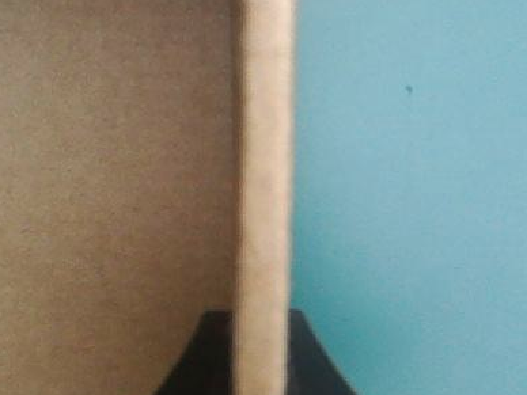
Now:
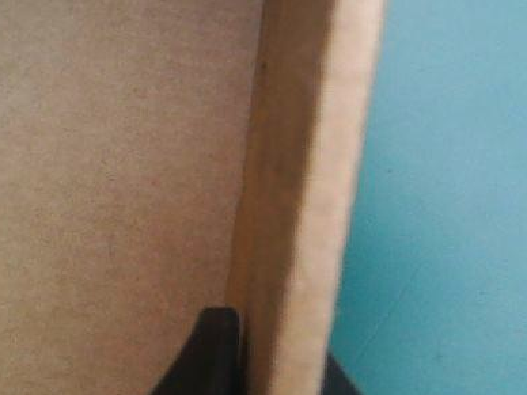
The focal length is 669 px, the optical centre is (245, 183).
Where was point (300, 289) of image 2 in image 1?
moved
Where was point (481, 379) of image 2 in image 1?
out of view
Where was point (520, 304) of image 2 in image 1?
hidden
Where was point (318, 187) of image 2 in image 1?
moved
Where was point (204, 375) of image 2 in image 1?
on the gripper
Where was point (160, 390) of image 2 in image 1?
on the gripper
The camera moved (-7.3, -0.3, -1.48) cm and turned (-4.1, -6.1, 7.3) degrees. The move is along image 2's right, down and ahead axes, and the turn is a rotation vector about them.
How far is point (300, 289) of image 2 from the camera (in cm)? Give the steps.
Match in image 1: it moved, so can't triangulate
Depth by eye ≈ 6.8 cm
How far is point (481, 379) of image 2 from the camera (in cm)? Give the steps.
Match in image 1: out of view, so can't triangulate
Depth by eye ≈ 21.6 cm
